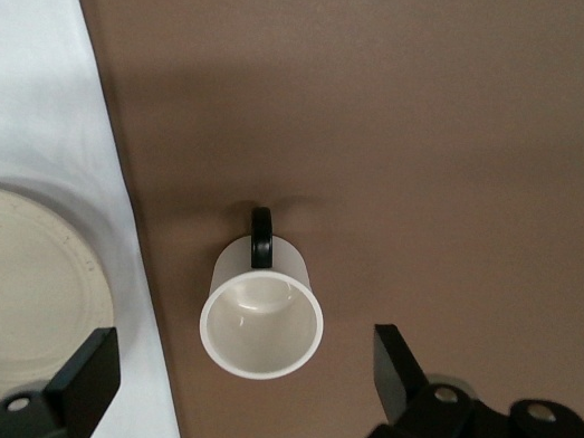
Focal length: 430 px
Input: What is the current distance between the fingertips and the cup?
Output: about 10.5 inches
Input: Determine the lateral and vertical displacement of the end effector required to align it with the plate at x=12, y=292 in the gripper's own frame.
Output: 9.1 inches to the left, 2.9 inches down
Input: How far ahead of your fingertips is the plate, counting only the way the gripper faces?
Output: about 9.0 inches
